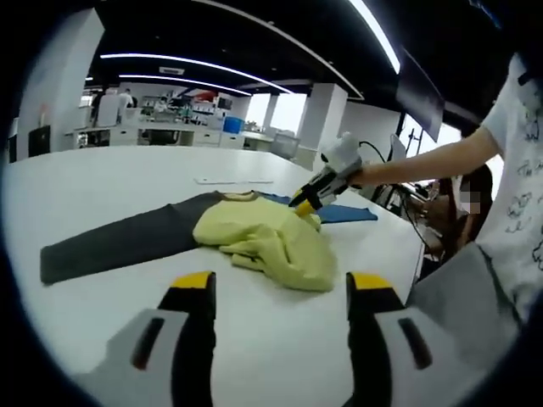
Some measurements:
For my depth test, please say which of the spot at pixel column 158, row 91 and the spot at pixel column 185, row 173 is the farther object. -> The spot at pixel column 158, row 91.
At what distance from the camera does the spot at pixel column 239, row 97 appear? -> About 224.7 inches.
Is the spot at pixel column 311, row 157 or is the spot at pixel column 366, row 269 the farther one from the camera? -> The spot at pixel column 311, row 157.
